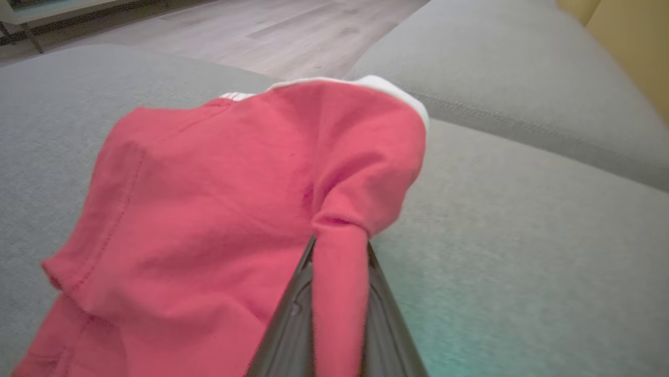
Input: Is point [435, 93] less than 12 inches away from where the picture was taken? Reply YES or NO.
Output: NO.
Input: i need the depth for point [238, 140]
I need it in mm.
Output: The camera is 115 millimetres from point [238, 140].
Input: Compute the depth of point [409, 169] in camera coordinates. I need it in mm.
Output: Close to 86 millimetres.
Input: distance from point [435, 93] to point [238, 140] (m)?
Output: approx 0.370 metres
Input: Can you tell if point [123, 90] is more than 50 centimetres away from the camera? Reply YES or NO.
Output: NO.
